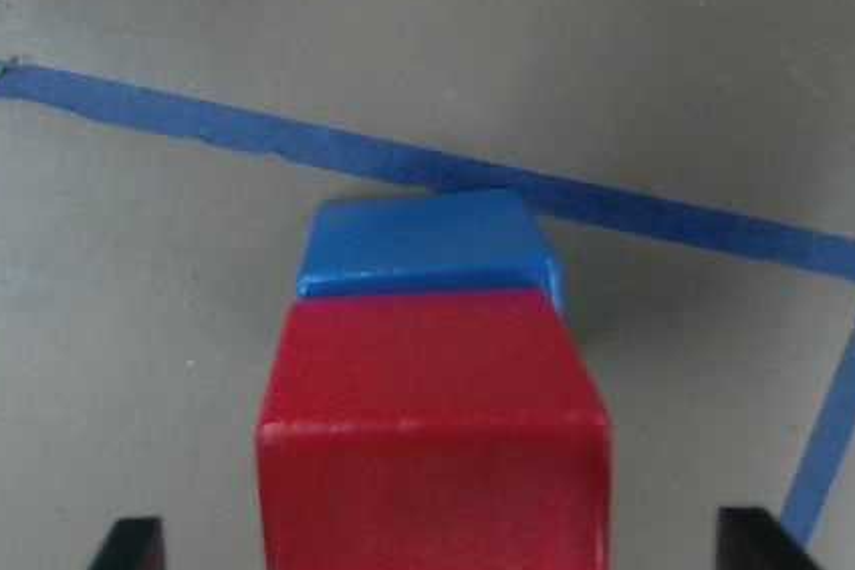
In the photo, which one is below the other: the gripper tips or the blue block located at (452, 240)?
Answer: the gripper tips
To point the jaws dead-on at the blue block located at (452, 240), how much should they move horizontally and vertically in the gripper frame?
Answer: right: 0.2 in, up: 1.8 in
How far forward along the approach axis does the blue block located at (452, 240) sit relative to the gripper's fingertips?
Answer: 1.3 in
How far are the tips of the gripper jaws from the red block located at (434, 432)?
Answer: 1.5 in
